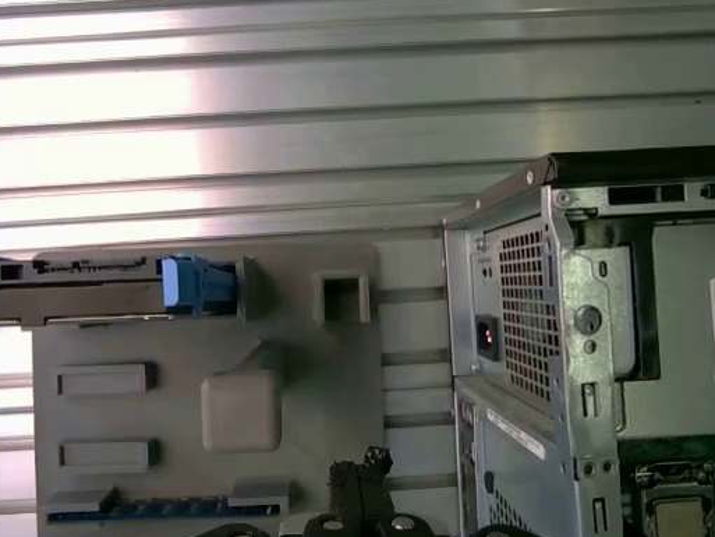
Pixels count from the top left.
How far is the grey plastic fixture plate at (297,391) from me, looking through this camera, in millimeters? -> Roughly 343 millimeters
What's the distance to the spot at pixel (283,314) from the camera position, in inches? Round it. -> Roughly 14 inches
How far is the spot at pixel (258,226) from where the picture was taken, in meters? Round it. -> Roughly 0.35 meters
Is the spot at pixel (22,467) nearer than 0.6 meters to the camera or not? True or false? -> True
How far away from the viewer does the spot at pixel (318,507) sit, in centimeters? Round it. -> Roughly 34 centimeters
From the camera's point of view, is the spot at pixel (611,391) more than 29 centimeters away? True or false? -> False
